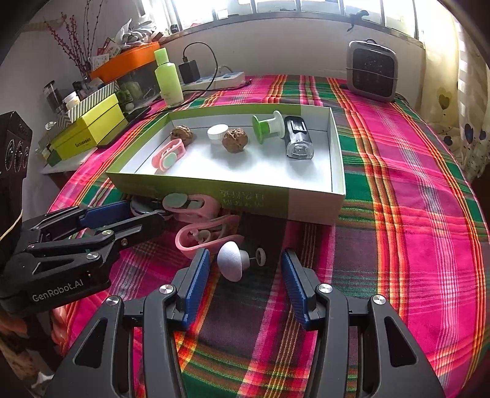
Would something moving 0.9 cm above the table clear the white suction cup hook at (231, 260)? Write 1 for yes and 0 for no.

0

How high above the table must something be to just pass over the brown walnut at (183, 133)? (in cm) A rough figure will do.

The top of the brown walnut at (183, 133) is 3 cm above the table.

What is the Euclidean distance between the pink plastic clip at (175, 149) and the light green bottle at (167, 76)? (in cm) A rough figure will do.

The straight-line distance between the pink plastic clip at (175, 149) and the light green bottle at (167, 76) is 26 cm.

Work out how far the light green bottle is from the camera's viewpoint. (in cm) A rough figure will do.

The light green bottle lies at roughly 33 cm from the camera.

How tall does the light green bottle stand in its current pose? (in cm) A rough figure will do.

The light green bottle stands 14 cm high.

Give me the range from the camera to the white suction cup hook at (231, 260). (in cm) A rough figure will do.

In camera coordinates, the white suction cup hook at (231, 260) has a depth of 11 cm.

